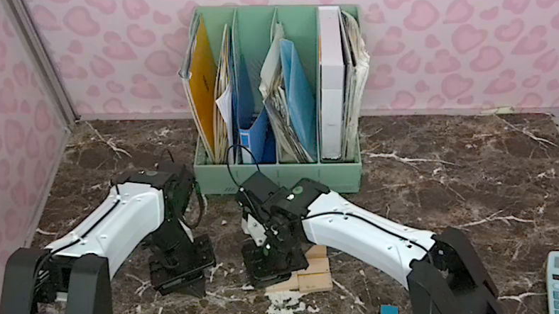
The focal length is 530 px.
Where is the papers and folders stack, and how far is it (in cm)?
(260, 96), 95.7 cm
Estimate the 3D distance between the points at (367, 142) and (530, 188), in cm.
35.0
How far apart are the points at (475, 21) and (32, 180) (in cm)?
98.5
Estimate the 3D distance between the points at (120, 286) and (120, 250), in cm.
42.3
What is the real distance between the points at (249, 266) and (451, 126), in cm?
61.1
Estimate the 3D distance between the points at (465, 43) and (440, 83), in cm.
11.3
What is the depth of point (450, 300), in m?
0.597
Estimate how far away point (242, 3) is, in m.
1.058
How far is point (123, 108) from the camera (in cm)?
126.6
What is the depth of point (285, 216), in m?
0.729
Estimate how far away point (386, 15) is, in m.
1.080
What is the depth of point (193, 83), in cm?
98.2
